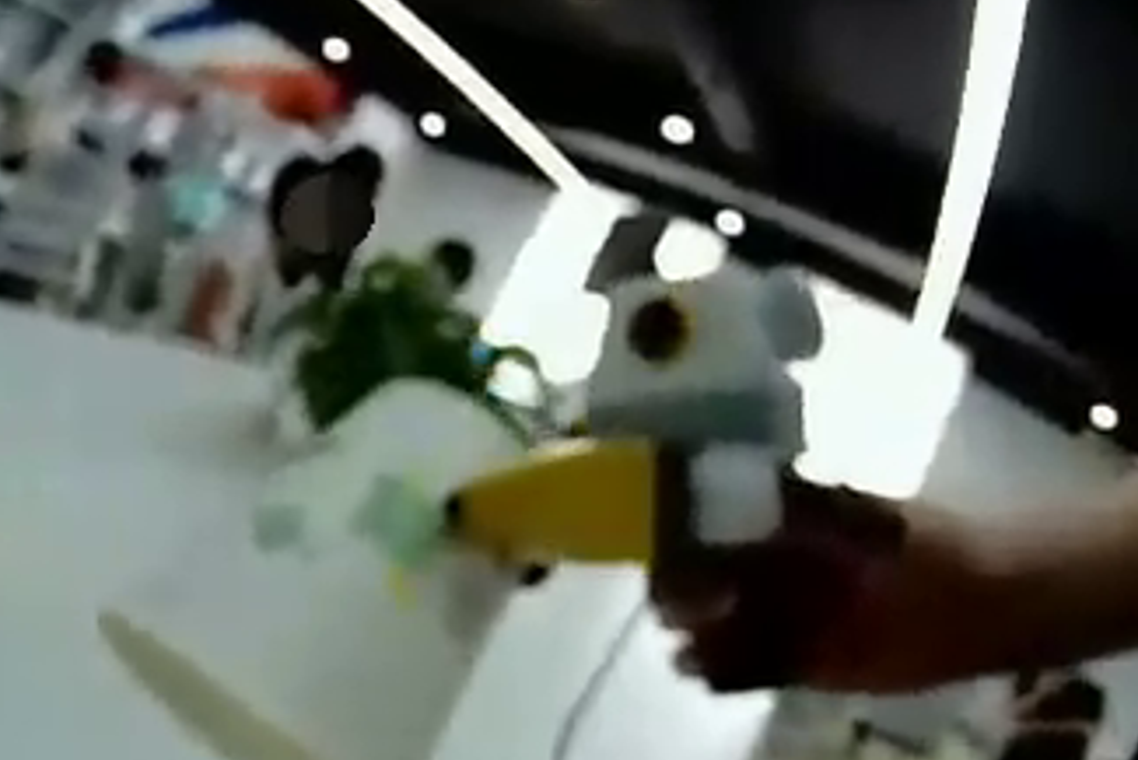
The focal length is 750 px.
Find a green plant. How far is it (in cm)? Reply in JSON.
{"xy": [390, 323], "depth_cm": 84.2}
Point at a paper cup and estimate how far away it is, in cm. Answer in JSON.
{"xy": [313, 639], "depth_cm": 11.9}
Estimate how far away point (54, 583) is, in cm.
45.1
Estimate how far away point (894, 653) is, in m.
0.253
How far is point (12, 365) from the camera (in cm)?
77.9
